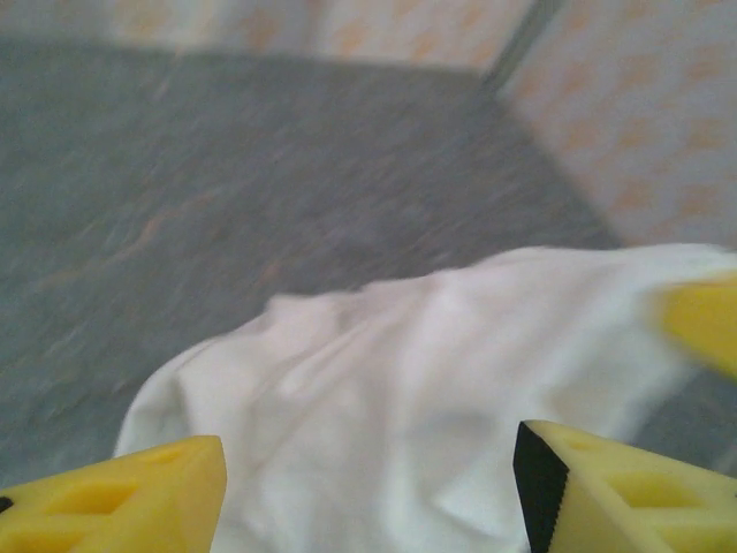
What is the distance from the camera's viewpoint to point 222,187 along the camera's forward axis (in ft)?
1.50

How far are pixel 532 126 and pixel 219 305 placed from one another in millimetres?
709

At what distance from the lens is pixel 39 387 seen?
0.30 metres

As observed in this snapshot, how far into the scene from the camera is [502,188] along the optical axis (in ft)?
2.12

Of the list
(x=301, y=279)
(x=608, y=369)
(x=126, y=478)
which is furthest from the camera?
(x=301, y=279)

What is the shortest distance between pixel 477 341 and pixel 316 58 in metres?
0.59

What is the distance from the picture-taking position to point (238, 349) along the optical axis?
0.30 m

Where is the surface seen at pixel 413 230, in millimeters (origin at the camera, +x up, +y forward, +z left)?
(54, 527, -59)

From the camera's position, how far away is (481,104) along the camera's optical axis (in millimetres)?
771

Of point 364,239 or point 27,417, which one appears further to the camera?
point 364,239

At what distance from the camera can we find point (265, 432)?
23.3 centimetres

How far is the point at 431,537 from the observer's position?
19.7cm

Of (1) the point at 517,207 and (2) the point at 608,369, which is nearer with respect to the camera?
(2) the point at 608,369

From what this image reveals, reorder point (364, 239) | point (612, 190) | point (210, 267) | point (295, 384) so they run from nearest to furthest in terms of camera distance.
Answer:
point (295, 384) < point (210, 267) < point (364, 239) < point (612, 190)

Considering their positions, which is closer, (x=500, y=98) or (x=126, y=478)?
(x=126, y=478)

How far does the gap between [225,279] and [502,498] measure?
292mm

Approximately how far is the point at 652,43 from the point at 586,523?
813 millimetres

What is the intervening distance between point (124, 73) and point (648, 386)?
0.56 metres

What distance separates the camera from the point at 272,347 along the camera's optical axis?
0.31 metres

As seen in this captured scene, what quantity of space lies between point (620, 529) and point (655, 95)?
2.618 feet

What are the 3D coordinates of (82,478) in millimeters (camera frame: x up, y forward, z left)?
(-31, 68, 43)

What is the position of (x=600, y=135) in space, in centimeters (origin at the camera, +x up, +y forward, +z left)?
(23.7, 74.8, -39.6)

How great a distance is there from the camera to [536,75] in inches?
32.30
